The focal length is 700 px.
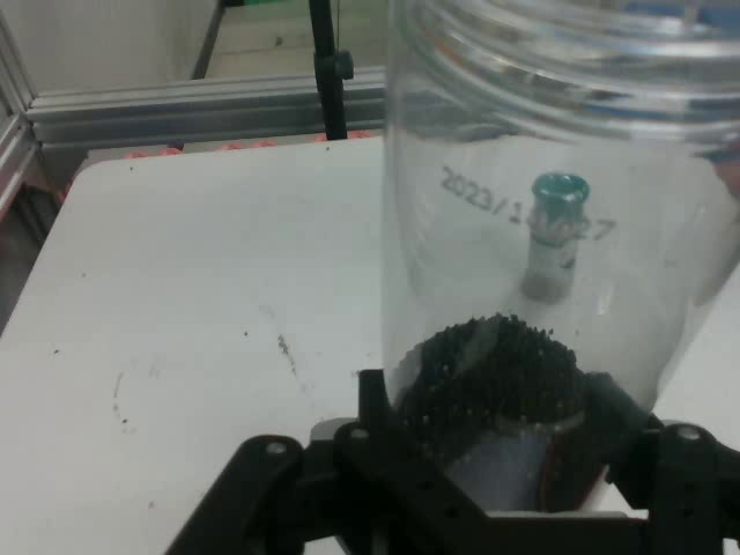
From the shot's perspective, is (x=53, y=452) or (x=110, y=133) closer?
(x=53, y=452)

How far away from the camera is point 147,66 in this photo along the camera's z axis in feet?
5.170

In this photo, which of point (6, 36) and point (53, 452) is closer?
point (53, 452)

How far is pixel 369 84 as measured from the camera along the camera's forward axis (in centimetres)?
85.3

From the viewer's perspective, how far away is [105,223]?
2.048 feet

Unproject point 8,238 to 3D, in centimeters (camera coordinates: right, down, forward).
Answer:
(-45.3, -4.9, 88.6)

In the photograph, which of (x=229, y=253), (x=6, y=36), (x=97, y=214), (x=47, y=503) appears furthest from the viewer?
(x=6, y=36)

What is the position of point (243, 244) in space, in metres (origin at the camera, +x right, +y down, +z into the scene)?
(-0.106, -0.028, 0.586)

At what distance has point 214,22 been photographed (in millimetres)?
2283

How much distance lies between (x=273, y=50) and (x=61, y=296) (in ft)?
5.794

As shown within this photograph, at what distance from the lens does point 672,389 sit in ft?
1.467

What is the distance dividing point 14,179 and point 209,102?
24.8cm

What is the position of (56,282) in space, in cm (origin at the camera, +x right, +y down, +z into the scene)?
(-25.3, 0.4, 56.9)

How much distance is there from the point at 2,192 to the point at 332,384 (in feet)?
1.816

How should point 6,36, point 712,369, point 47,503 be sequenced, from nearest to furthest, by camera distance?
1. point 47,503
2. point 712,369
3. point 6,36

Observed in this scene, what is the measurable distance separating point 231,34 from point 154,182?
1.785 m

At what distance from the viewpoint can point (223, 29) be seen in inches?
91.36

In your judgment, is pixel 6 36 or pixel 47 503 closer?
pixel 47 503

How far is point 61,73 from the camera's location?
1.128m

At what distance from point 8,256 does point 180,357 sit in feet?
1.682

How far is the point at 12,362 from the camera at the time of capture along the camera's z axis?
50.6 cm

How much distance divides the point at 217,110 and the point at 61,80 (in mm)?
401

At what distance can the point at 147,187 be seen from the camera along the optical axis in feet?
2.170
